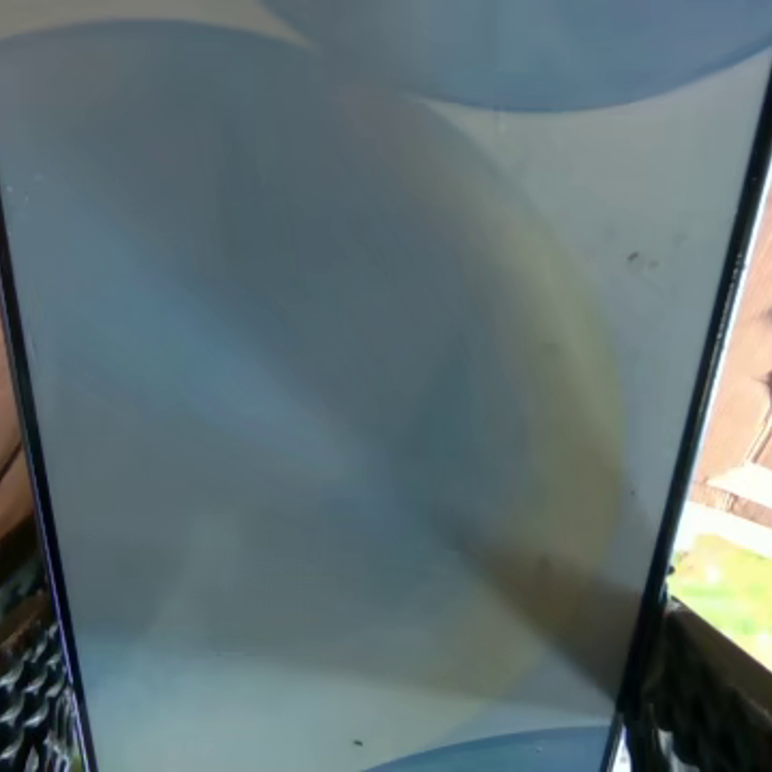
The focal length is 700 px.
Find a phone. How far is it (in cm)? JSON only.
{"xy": [372, 215], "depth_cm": 7.0}
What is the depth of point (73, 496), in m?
0.08
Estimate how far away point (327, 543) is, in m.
0.08
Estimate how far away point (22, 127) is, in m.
0.07
